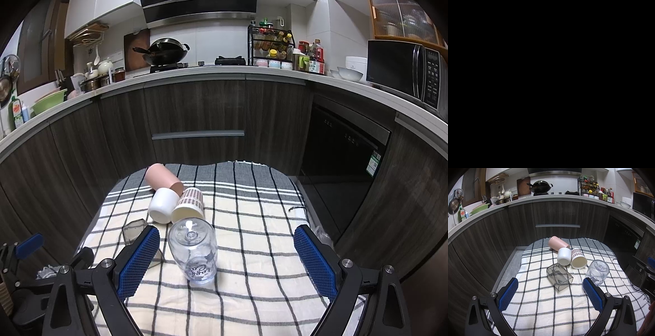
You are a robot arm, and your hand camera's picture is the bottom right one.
the checked cloth at (x=551, y=303) distance from lens = 238mm.
Euclidean the pink cup at (x=558, y=244)–the plaid paper cup at (x=578, y=258) = 141mm.
nearer of the smoky grey square cup at (x=559, y=276) and the pink cup at (x=558, y=244) = The smoky grey square cup.
depth reading for the plaid paper cup at (x=578, y=258) = 325mm.
range the smoky grey square cup at (x=559, y=276) to the checked cloth at (x=551, y=303) = 102mm.
